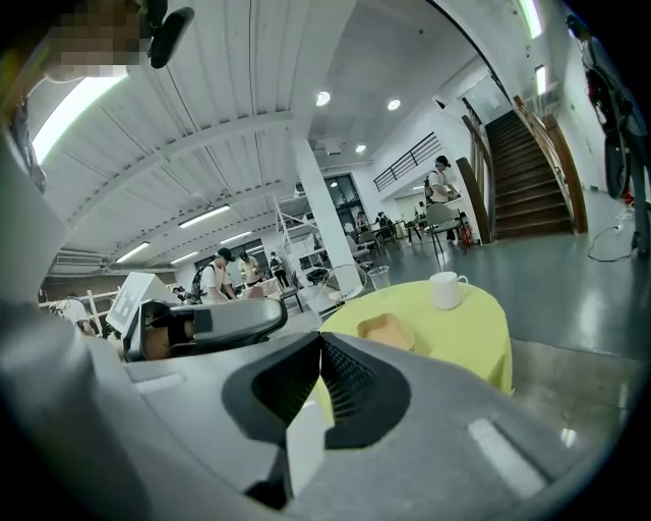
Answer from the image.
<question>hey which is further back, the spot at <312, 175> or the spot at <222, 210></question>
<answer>spot at <222, 210></answer>
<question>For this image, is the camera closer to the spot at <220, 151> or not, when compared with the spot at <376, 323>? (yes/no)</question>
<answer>no</answer>
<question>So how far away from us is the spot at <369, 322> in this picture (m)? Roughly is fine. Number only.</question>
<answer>0.4</answer>
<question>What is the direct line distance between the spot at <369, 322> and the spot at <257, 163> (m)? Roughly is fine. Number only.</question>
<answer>3.1</answer>
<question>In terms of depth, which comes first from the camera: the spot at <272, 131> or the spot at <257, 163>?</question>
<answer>spot at <272, 131></answer>
